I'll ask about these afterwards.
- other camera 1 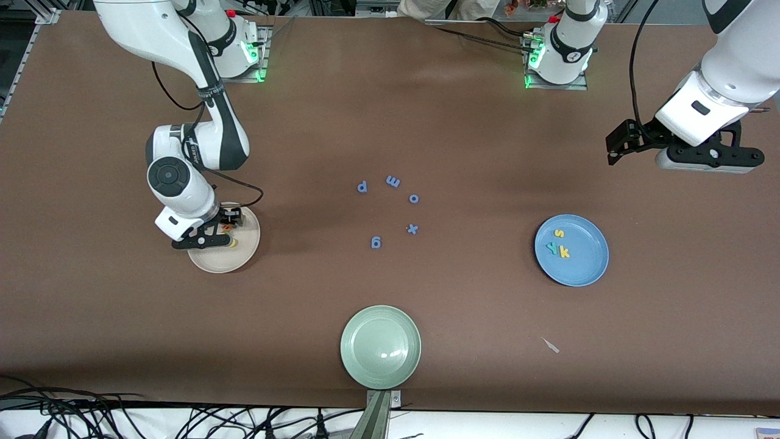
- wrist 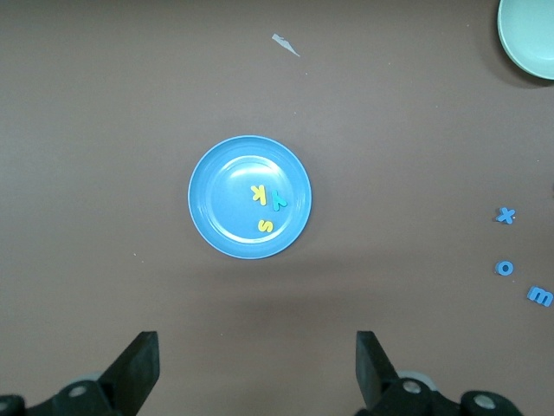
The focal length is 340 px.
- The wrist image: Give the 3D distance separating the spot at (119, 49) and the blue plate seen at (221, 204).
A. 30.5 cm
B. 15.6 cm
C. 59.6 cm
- A
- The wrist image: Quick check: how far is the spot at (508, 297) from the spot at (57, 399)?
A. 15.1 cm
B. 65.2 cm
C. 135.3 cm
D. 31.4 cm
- B
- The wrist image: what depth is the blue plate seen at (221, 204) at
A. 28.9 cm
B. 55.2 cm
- B
